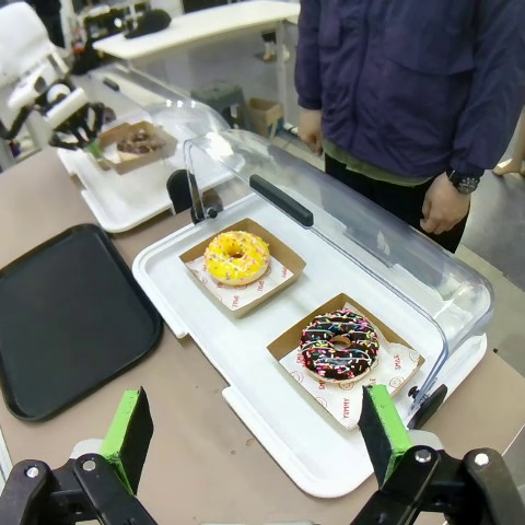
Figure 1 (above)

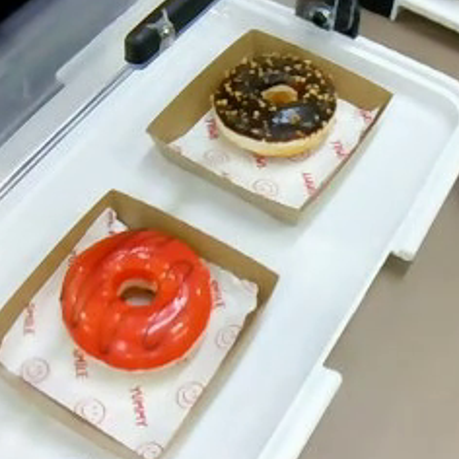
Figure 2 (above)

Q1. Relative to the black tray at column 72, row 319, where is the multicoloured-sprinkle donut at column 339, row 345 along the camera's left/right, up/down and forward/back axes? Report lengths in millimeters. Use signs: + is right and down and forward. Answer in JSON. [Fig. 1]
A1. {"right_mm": 393, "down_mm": 14, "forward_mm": -100}

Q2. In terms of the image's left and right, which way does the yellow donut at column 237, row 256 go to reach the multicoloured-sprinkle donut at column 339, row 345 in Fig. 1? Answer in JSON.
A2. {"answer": "right"}

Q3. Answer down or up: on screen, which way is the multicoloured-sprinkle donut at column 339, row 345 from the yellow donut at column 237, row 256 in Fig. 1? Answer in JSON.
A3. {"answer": "down"}

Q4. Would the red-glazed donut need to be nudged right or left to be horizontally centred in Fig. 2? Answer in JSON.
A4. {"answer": "right"}

